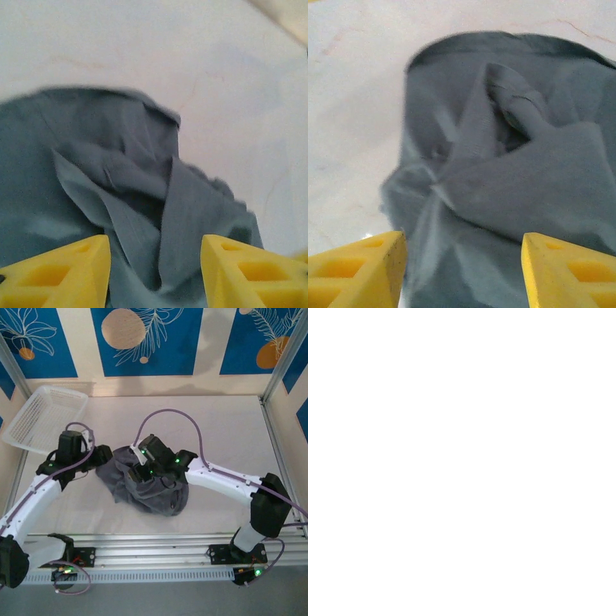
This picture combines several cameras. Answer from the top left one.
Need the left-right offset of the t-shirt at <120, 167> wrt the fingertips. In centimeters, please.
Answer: 3.1 centimeters to the left
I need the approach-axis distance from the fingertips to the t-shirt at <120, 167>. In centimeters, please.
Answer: 13.4 centimeters
